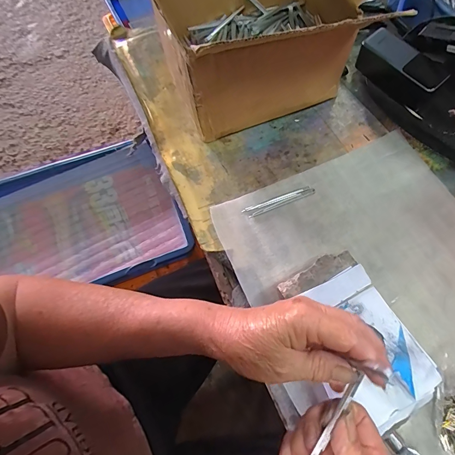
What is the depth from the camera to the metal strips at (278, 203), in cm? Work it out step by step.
Edges: (244, 214), (314, 189)
Real span across the line of sight ≈ 9.8 cm
Apparent span = √((314 - 244)² + (214 - 189)²) = 74 px
Focal length ≈ 330 px
Distance = focal length × real span / apparent span = 330 × 9.8 / 74 = 43.7 cm
